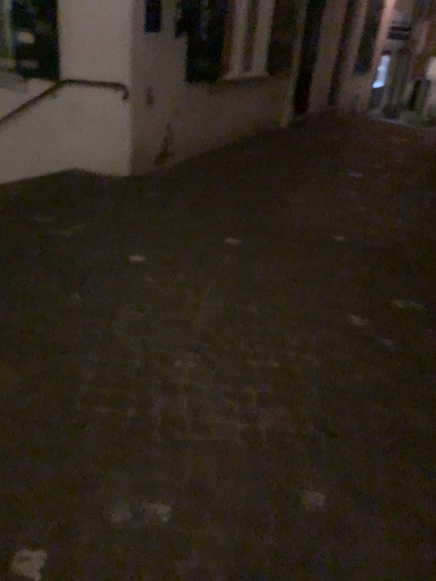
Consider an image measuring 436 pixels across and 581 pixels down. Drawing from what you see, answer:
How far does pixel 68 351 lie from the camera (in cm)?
232

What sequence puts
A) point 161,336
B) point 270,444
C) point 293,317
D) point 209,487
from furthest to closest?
point 293,317, point 161,336, point 270,444, point 209,487

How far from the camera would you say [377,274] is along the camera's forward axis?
3523 millimetres

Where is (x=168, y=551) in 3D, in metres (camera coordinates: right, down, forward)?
(-0.14, 0.79, 1.45)

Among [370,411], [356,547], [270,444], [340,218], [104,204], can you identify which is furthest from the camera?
[340,218]

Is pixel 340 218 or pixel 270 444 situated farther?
pixel 340 218

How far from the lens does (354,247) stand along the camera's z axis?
396 cm

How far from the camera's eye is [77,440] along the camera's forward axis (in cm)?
184

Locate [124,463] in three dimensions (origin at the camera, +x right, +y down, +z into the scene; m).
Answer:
(-0.33, 0.64, 1.75)

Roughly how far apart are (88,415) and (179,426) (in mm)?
365

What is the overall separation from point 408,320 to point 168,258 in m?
1.59

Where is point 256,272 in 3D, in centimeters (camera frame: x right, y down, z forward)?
(26, -8, 331)

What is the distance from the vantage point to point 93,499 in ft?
5.25

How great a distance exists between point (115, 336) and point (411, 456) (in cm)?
144

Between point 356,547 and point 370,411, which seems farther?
point 370,411

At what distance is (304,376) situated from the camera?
232 cm

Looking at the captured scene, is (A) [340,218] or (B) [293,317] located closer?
(B) [293,317]

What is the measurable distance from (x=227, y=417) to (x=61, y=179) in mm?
3605

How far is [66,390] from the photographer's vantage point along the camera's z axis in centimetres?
208

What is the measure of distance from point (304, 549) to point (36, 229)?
2.96m

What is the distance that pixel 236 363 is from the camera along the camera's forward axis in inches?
93.2

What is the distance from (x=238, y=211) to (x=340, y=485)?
302 cm

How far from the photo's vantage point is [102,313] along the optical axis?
104 inches
